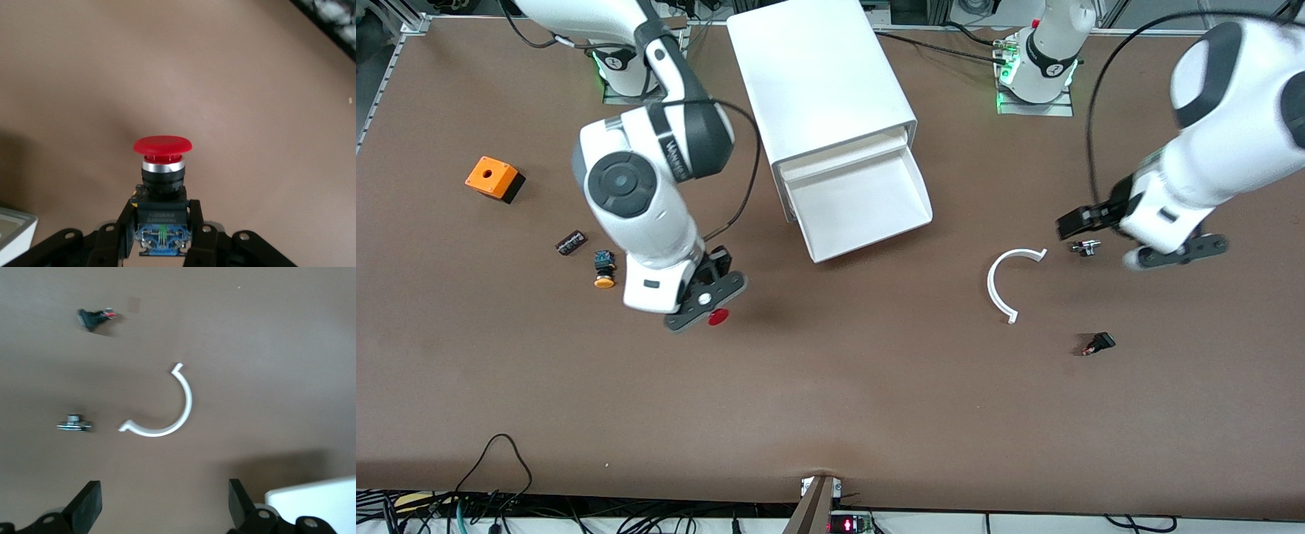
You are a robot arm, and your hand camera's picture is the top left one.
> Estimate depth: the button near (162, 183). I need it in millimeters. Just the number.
137
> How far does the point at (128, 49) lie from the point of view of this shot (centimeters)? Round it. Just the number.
38
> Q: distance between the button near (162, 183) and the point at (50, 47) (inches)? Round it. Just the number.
15
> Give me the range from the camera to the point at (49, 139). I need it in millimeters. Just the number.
391
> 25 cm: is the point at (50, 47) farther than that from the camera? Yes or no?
Yes.
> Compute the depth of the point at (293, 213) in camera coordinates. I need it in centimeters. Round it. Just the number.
44
